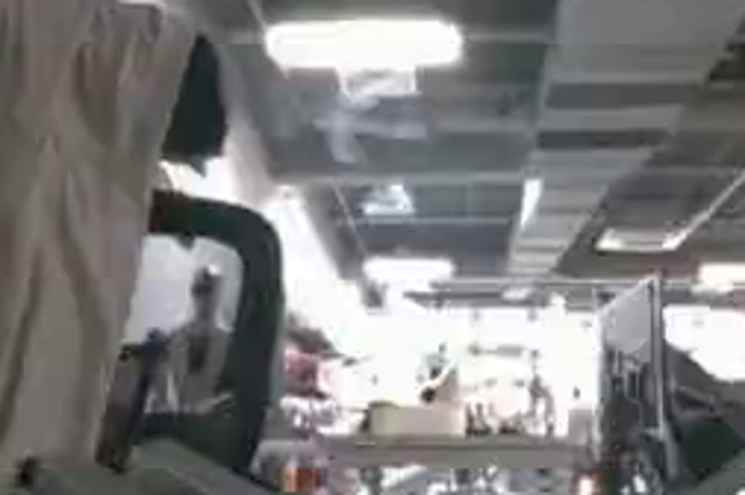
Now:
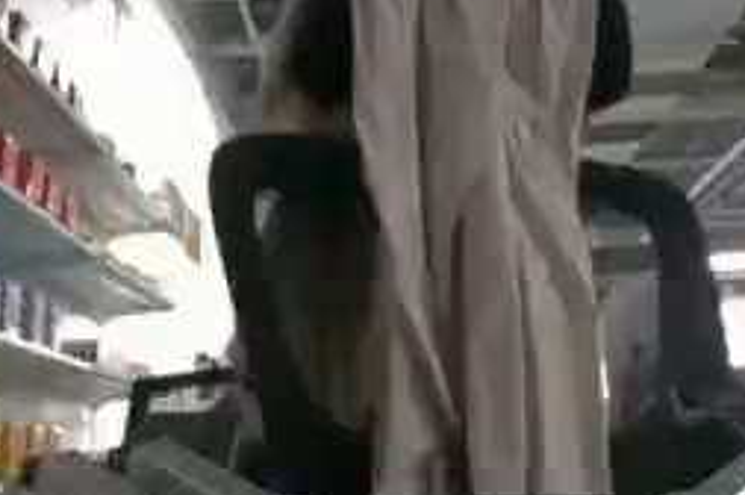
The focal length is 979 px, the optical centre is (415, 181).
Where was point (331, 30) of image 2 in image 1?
moved
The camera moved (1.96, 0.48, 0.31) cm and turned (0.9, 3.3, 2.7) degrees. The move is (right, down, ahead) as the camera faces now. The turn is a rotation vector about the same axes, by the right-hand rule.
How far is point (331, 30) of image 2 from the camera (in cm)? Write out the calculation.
Same point in image 1: it moved, so can't triangulate
Estimated depth ~ 49.8 cm
